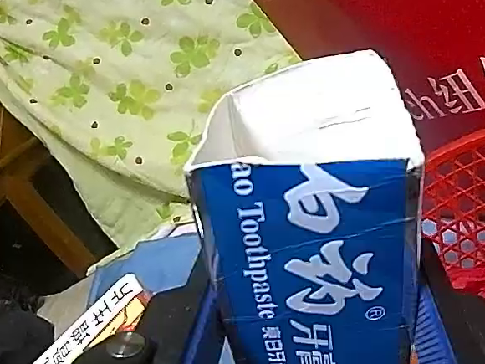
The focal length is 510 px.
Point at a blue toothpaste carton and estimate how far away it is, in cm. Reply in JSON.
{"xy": [302, 172], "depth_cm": 8.2}
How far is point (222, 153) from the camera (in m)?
0.097
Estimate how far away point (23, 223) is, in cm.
125.7
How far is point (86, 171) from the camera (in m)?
1.377
